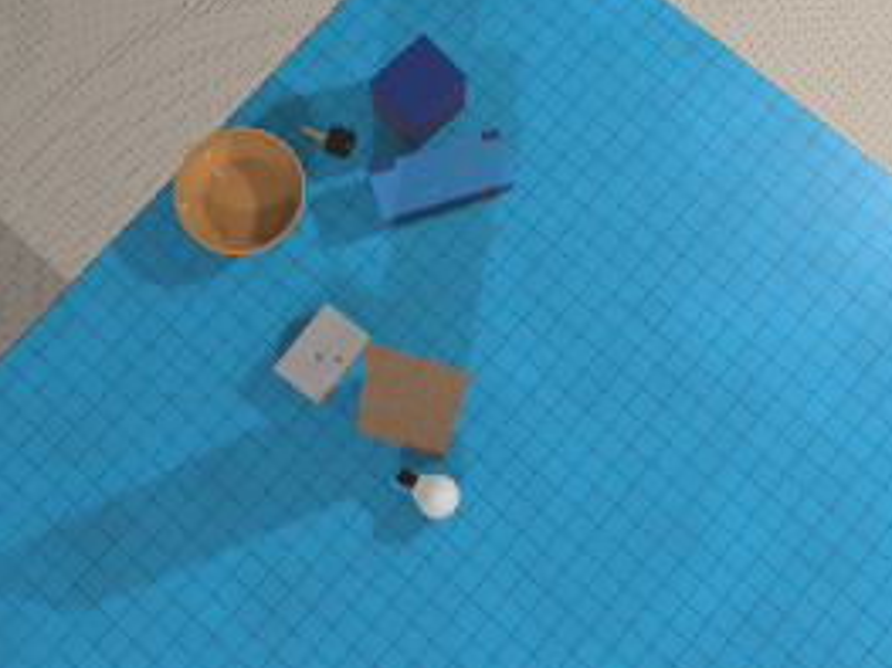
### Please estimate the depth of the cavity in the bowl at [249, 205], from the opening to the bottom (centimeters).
approximately 2 cm

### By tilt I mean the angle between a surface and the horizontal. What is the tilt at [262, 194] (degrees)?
approximately 0°

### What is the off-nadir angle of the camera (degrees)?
approximately 8°

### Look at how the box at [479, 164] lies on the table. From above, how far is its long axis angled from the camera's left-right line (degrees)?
approximately 17°

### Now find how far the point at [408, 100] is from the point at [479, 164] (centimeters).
approximately 7 cm

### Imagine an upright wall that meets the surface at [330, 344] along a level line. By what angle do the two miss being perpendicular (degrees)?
approximately 2°

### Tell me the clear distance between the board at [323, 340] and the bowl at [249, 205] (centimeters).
approximately 6 cm

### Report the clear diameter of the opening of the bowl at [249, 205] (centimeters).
approximately 9 cm

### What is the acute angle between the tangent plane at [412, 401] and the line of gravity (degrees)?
approximately 17°

